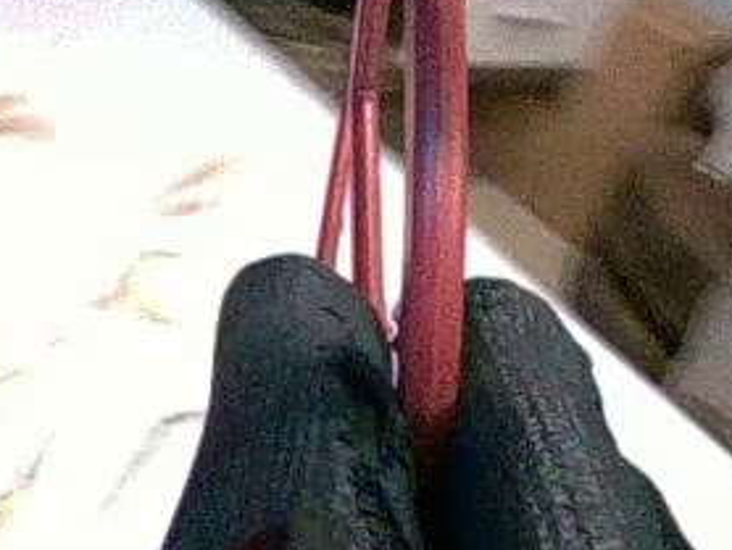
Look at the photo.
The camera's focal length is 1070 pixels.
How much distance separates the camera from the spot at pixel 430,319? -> I'd say 8.1 cm.
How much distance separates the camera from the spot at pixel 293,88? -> I'd say 75.2 cm.
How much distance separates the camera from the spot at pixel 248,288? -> I'd say 8.7 cm.
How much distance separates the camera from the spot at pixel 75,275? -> I'd say 42.2 cm.
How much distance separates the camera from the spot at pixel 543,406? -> I'd say 7.5 cm.
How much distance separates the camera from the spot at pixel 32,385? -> I'd say 37.9 cm.
